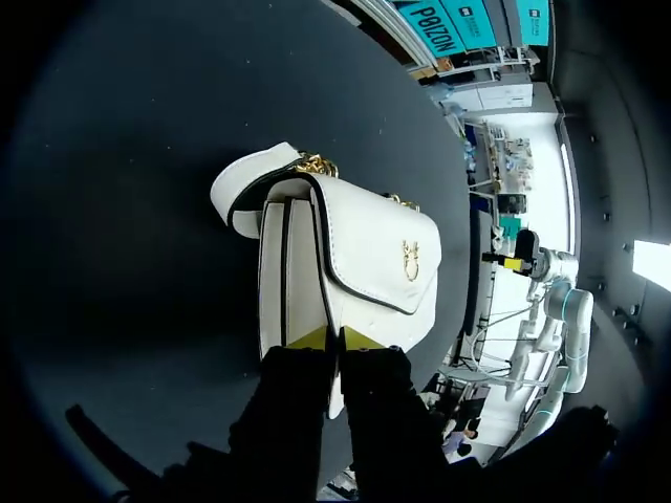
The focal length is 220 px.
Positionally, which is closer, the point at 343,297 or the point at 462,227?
the point at 343,297

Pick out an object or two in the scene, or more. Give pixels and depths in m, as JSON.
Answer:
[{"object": "small gold clasp", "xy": [410, 260], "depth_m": 0.155}, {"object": "white bag", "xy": [367, 246], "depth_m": 0.117}]

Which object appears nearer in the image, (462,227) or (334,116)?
(334,116)

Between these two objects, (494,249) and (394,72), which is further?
(494,249)

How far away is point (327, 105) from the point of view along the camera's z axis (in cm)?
17.6

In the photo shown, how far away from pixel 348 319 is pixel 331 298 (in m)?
0.018

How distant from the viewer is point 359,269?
112 mm

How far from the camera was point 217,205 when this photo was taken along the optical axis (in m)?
0.112

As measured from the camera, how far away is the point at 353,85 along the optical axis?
0.666 ft

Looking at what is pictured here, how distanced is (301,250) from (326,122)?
135 mm

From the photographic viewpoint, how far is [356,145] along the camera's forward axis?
209 mm

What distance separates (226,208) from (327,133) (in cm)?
11.8

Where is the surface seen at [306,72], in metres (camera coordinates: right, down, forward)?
(-0.026, -0.162, 0.154)

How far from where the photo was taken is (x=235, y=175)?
0.355ft

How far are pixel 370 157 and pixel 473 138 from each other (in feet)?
15.900

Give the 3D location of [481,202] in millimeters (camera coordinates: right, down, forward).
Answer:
(3073, -986, 3849)

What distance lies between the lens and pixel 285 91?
142 mm

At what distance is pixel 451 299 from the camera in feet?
1.677
